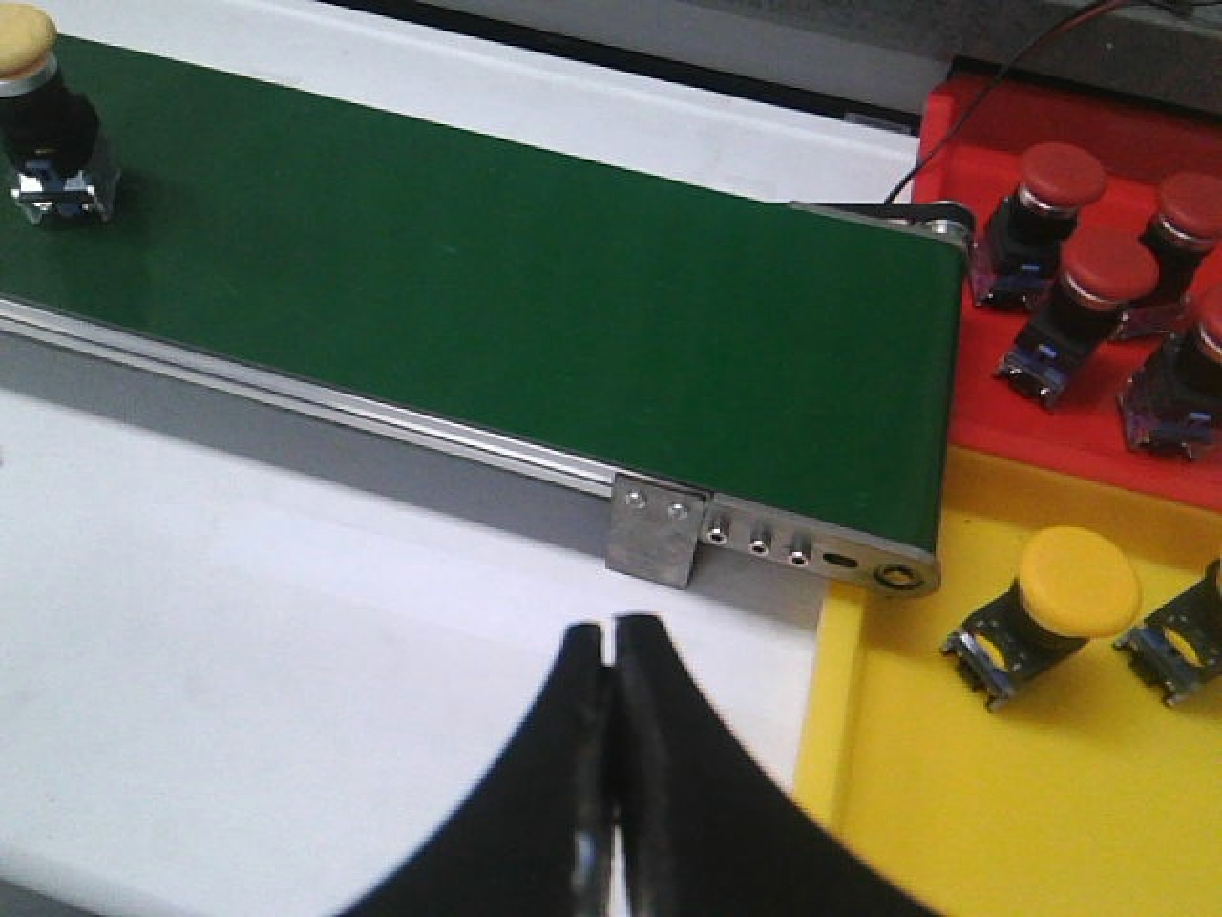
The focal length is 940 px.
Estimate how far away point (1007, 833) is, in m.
0.326
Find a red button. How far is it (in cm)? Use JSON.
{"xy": [1062, 172], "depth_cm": 41.0}
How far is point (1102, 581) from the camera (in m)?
0.298
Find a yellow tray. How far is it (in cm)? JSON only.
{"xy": [1072, 801], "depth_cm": 33.4}
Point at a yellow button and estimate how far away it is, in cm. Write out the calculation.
Pixel: (1079, 591)
Edges: (1018, 582), (1137, 582)
Size in pixels = 1137 - 1018 = 119 px
True size: about 3.6 cm
Distance from the camera = focal length * true size / size in pixels = 940 * 3.6 / 119 = 28.4 cm
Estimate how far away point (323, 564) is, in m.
0.375
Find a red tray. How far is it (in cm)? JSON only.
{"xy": [1142, 144], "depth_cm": 50.7}
